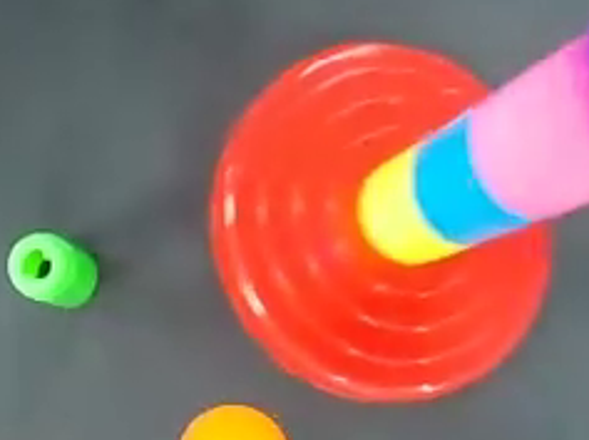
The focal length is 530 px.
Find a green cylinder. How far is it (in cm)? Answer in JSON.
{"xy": [50, 267], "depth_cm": 18.6}
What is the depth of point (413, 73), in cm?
22.9
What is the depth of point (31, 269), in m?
0.179
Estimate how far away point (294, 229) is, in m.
0.217
